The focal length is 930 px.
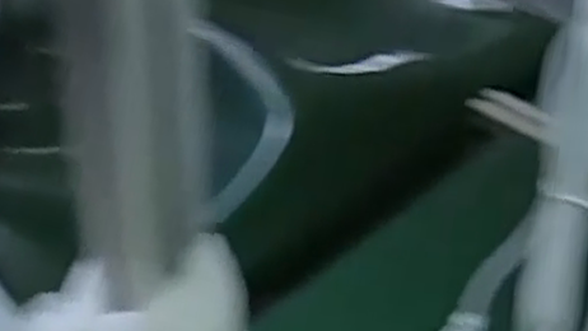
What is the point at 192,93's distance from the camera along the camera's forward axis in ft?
1.275

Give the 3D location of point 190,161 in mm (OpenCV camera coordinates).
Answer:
(-45, -2, 412)

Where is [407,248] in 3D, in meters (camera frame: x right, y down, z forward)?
(0.100, 0.073, 0.814)

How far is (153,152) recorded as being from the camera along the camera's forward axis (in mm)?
401

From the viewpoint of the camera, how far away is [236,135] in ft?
2.442

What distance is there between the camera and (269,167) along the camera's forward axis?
73.1cm

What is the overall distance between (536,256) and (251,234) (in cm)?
30.3

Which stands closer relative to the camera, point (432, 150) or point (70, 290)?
point (70, 290)

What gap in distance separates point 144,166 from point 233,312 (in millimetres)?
106

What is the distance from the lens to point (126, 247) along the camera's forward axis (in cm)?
43.5

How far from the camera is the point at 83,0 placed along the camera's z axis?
35.3cm

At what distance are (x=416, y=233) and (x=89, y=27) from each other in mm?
501

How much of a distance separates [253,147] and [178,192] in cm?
32.1

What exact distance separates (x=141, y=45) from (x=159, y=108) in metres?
0.031

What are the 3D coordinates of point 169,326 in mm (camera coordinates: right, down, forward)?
(-59, 77, 455)

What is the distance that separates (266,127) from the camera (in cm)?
75.6

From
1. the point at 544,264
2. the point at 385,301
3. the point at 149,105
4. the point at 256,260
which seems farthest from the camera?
the point at 385,301

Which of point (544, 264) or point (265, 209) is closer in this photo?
point (544, 264)

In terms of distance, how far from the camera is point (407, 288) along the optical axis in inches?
32.06

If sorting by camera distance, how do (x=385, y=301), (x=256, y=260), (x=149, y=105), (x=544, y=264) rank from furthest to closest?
(x=385, y=301) → (x=256, y=260) → (x=544, y=264) → (x=149, y=105)

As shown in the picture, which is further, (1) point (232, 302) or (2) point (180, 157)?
(1) point (232, 302)

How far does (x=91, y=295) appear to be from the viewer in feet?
1.495
